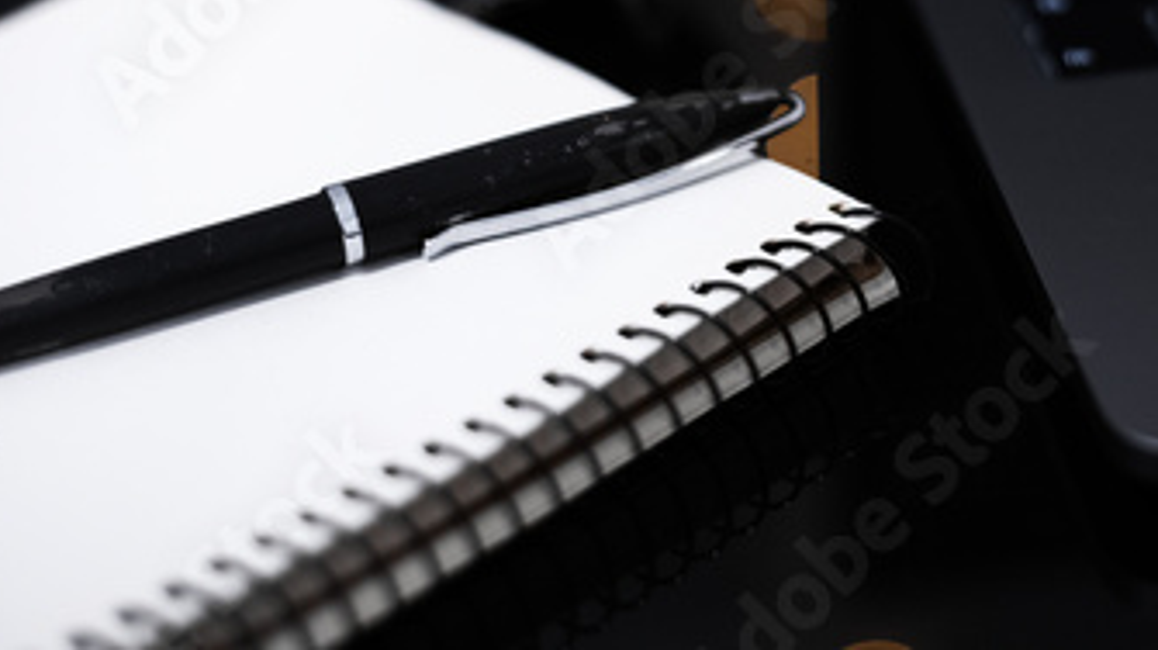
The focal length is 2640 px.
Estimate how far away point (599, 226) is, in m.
0.277
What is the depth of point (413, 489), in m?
0.242
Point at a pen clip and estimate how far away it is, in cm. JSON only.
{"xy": [617, 191], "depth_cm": 27.9}
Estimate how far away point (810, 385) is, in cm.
27.0
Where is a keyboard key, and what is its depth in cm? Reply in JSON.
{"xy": [1097, 43], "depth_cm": 30.4}
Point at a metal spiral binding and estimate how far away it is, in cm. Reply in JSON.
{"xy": [530, 461], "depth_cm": 24.7}
